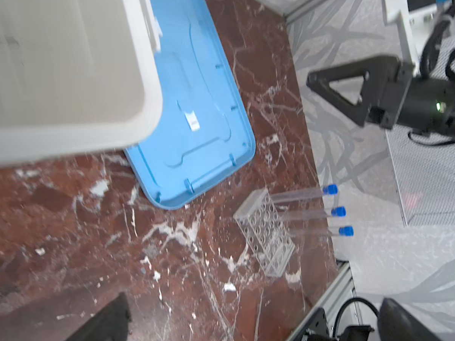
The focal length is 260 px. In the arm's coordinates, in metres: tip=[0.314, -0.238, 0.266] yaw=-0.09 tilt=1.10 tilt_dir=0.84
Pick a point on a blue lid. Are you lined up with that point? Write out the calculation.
Blue lid: at (199, 144)
Going straight down, the gripper lands at: (52, 283)
Gap right in the image: about 0.155 m
Gap up in the image: about 0.186 m
Image right, in the arm's axes = (cos(yaw), sin(yaw)) = (cos(-0.09), sin(-0.09)) = (0.996, -0.090)
Image up, in the arm's axes = (-sin(yaw), cos(yaw)) = (0.090, 0.996)
Move = gap right * image right + gap up * image up = 0.155 * (0.996, -0.090) + 0.186 * (0.090, 0.996) = (0.171, 0.171) m
Target = tip + move = (0.314, -0.238) + (0.171, 0.171) = (0.485, -0.067) m
Length of the move = sqrt(0.171^2 + 0.171^2) = 0.242 m
Lined up (within 0.02 m)? 0.242 >= 0.02, so no
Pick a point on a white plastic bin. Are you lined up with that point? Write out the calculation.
White plastic bin: at (25, 37)
Going straight down, the gripper lands at: (52, 283)
Gap right in the image: about -0.072 m
Gap up in the image: about 0.218 m
Image right, in the arm's axes = (cos(yaw), sin(yaw)) = (cos(-0.09), sin(-0.09)) = (0.996, -0.090)
Image up, in the arm's axes = (-sin(yaw), cos(yaw)) = (0.090, 0.996)
Move = gap right * image right + gap up * image up = -0.072 * (0.996, -0.090) + 0.218 * (0.090, 0.996) = (-0.052, 0.224) m
Target = tip + move = (0.314, -0.238) + (-0.052, 0.224) = (0.262, -0.014) m
Length of the move = sqrt((-0.052)^2 + 0.224^2) = 0.230 m
Lined up (within 0.02 m)? 0.230 >= 0.02, so no
